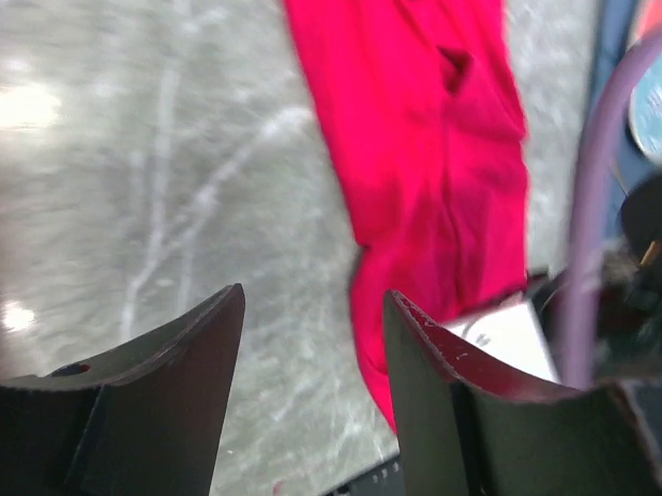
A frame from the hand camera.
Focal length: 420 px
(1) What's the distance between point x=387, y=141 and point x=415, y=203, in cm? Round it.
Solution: 5 cm
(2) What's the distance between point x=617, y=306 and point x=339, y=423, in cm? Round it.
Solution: 23 cm
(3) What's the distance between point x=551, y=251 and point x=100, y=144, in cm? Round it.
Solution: 45 cm
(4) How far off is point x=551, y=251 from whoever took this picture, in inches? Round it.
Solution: 18 in
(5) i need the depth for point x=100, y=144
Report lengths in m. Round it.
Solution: 0.22 m
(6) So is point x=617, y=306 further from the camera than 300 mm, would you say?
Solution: no
